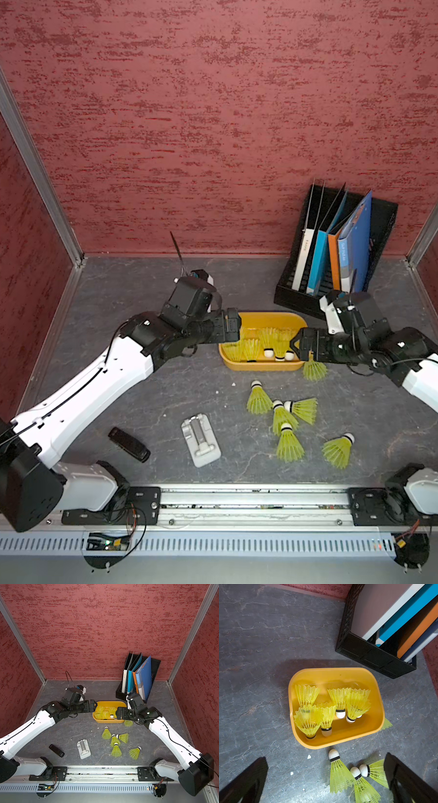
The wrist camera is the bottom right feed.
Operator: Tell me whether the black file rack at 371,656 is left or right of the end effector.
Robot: right
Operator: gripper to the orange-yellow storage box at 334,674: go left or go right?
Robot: right
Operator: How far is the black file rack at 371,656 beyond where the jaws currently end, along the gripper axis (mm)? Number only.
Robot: 332
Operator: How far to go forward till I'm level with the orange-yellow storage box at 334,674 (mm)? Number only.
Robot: 258
